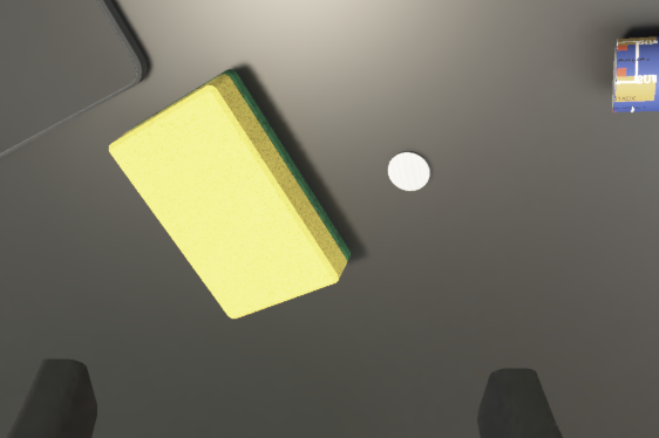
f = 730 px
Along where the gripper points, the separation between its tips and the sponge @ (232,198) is 197 mm.
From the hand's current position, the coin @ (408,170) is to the right.
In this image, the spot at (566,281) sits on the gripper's right.
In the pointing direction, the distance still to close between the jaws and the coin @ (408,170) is 197 mm.
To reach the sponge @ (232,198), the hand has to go left.
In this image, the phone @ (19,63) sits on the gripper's left.
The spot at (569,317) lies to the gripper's right.
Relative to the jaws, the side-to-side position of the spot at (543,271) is 112 mm right.
